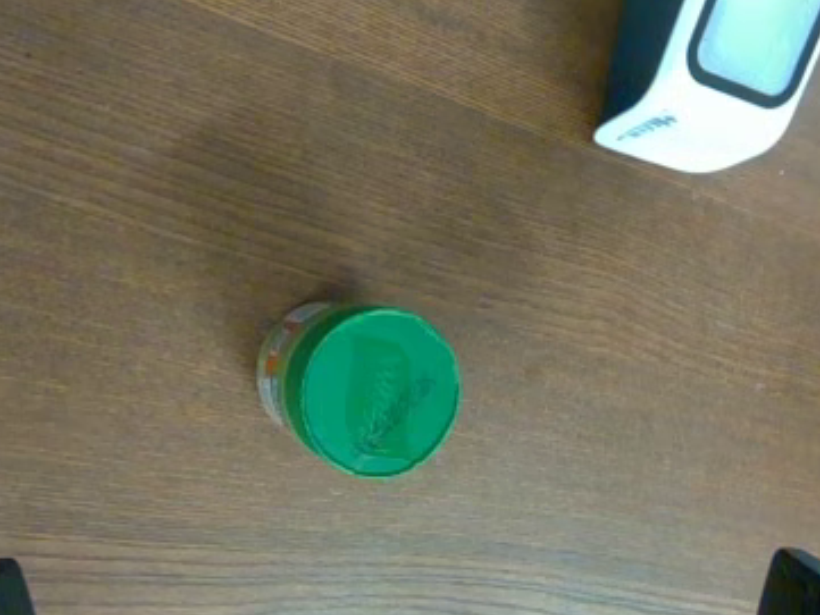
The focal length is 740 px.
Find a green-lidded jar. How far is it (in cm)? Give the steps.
Location: (357, 359)
Opposite edges: (352, 472), (364, 307)
Size in the image = √((364 − 352)² + (472 − 307)²) = 165 px
True size ≈ 6.3 cm
Depth = focal length × true size ÷ size in the image = 740 × 6.3 ÷ 165 = 28.3 cm
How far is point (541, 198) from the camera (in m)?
0.40
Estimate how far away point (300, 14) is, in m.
0.34
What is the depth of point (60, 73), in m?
0.30
